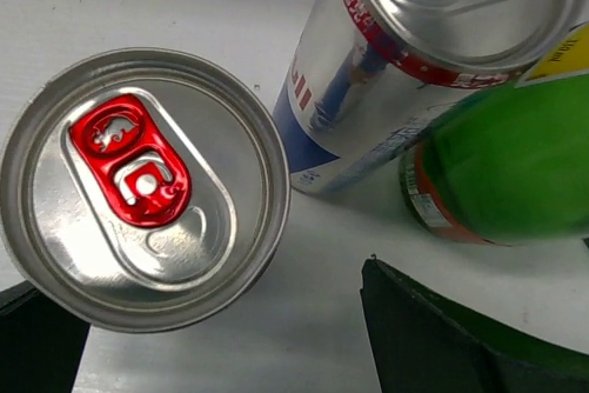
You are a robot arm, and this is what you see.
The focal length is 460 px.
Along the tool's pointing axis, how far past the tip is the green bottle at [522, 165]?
2.1 centimeters
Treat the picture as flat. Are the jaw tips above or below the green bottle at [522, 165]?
below
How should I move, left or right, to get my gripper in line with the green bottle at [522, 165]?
right
